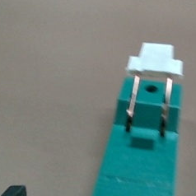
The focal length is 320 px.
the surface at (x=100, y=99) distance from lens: 28.1cm.
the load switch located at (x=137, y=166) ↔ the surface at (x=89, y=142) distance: 6.6cm.
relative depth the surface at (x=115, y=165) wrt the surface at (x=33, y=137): -6.4cm.
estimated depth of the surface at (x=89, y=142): 24.1cm.
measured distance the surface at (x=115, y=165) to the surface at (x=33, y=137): 8.6cm.
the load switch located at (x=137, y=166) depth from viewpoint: 18.2cm.
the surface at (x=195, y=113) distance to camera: 26.5cm.
